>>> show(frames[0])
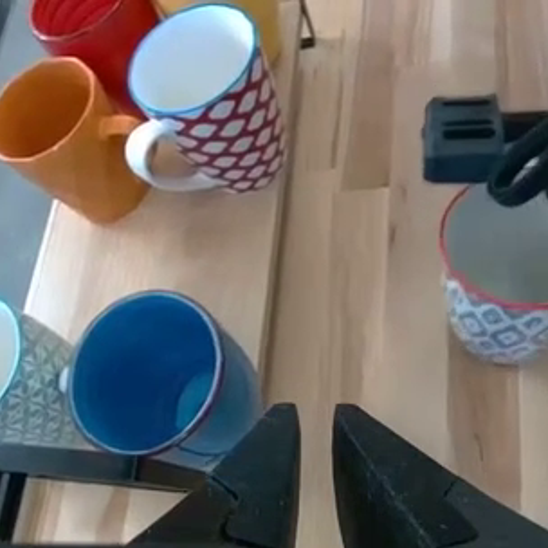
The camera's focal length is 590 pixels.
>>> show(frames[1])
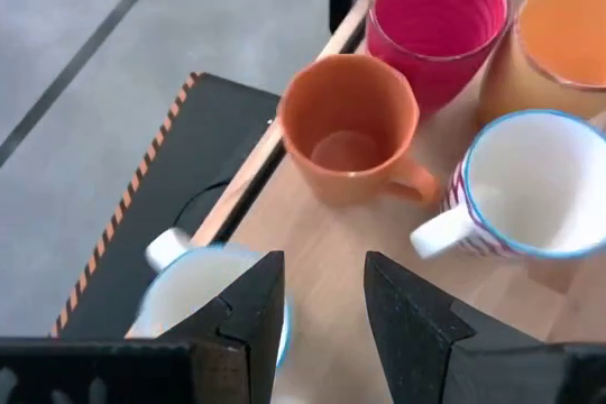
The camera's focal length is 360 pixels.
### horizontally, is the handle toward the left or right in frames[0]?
left

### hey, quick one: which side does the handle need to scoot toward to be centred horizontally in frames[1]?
left

